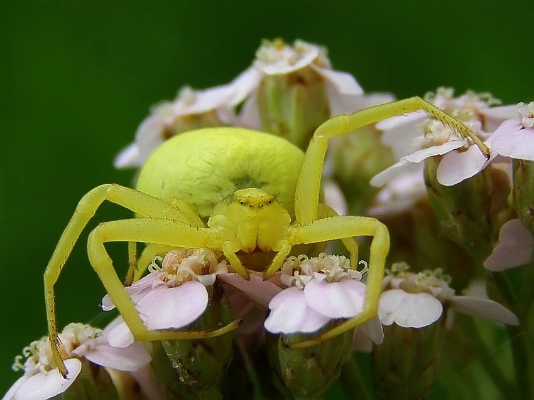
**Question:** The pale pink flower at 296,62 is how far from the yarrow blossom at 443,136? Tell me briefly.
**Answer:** I'd say 0.4 inches.

